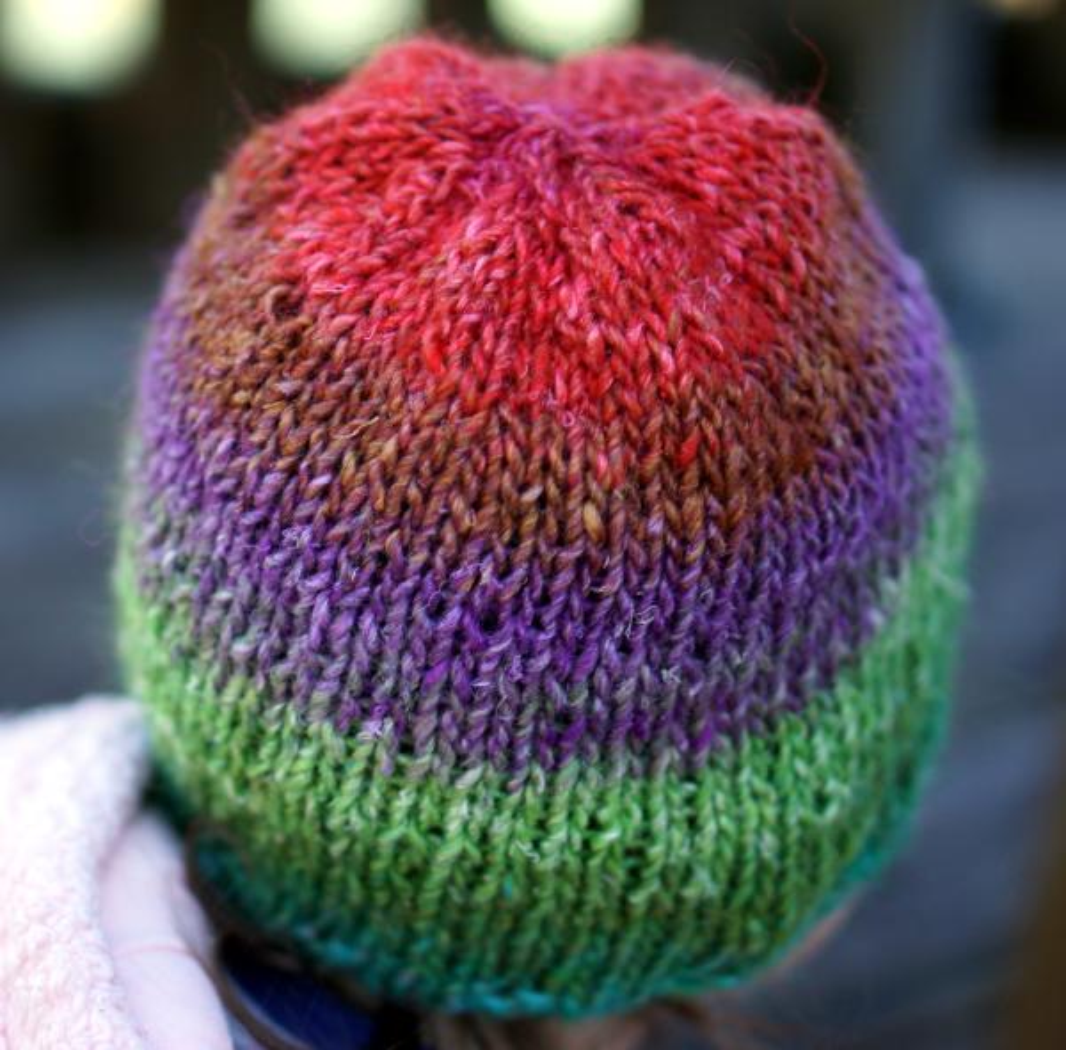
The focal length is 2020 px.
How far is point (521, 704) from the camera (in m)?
0.40
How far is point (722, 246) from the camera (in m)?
0.40
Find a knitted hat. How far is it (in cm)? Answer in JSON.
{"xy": [544, 530], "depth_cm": 39.0}
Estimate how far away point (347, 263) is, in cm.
39.8
